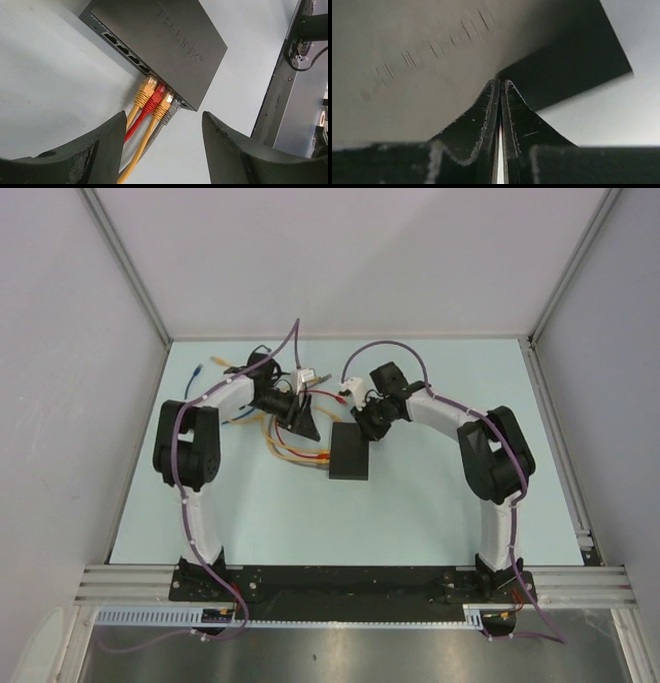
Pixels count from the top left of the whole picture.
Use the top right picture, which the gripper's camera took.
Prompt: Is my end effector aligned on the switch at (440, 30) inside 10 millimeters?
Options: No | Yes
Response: No

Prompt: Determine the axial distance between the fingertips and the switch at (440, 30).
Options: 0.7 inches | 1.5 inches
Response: 0.7 inches

